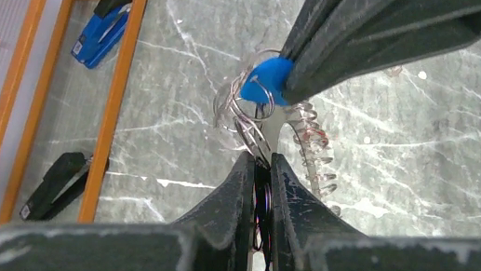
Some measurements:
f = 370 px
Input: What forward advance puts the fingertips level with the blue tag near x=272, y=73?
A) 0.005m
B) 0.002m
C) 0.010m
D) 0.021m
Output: D
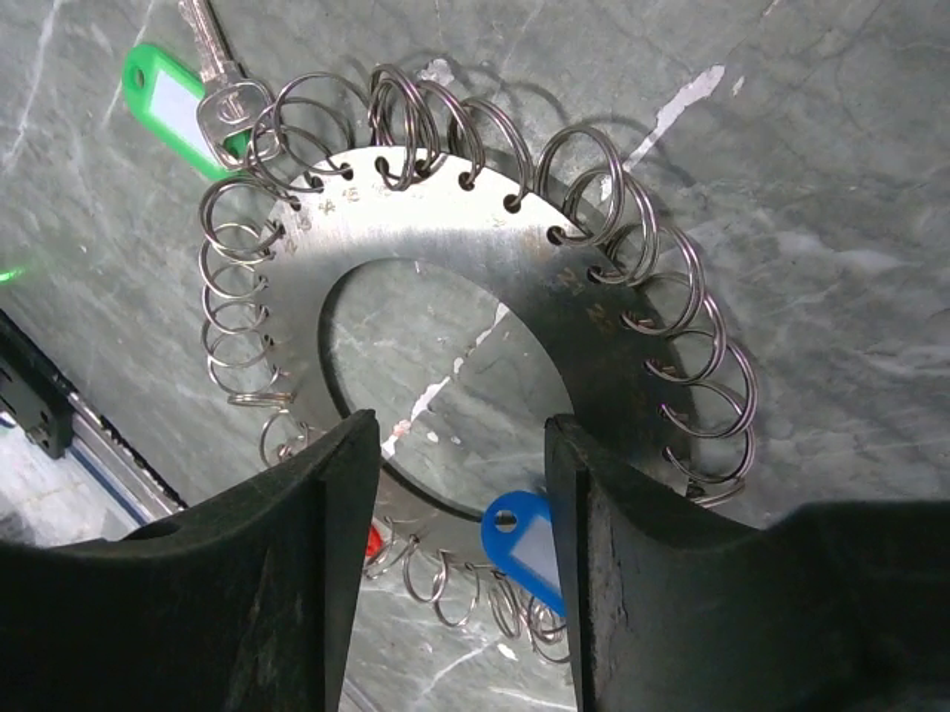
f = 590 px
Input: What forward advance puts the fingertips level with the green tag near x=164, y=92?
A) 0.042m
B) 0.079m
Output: B
